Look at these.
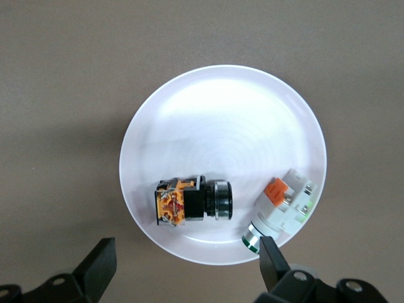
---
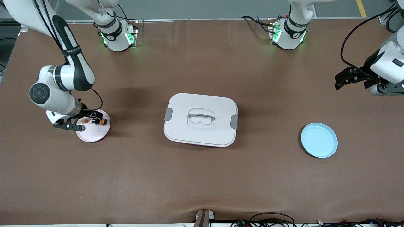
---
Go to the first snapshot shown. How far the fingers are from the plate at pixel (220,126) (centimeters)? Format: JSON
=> {"result_cm": 10.7}
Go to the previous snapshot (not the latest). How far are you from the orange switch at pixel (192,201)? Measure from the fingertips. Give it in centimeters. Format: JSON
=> {"result_cm": 4.8}
